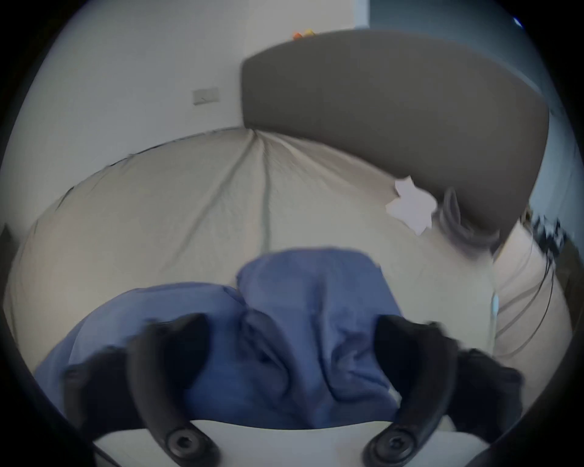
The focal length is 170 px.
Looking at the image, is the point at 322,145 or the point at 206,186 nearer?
the point at 206,186

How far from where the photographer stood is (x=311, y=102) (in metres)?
0.56

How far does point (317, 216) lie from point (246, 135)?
0.73m

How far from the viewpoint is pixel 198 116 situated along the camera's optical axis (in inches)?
33.08

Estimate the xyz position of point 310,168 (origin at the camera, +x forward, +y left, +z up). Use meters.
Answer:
(0.444, -0.049, 0.179)

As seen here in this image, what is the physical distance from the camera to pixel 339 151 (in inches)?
22.85

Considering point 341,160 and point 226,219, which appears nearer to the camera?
point 226,219

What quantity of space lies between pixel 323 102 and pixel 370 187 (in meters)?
0.41

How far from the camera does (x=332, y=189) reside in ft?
1.18

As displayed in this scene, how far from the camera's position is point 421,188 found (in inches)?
16.12

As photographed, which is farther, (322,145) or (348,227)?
(322,145)

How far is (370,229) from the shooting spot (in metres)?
0.27

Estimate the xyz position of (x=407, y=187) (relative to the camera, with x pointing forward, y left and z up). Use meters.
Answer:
(0.394, -0.312, 0.128)

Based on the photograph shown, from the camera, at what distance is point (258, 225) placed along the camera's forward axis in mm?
263

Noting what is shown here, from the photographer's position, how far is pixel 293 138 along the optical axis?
71.3 centimetres

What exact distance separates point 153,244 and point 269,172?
0.30m

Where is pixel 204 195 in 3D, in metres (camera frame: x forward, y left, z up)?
(0.324, 0.181, 0.082)

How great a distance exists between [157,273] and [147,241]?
7.9 centimetres

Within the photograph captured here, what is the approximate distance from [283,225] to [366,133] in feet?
1.50

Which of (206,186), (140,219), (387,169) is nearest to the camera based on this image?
(140,219)

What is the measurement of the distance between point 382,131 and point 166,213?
0.61 m

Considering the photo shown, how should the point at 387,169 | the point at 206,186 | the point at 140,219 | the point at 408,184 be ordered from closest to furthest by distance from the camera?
the point at 140,219 → the point at 206,186 → the point at 408,184 → the point at 387,169

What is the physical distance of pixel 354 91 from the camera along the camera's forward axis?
1.361 ft
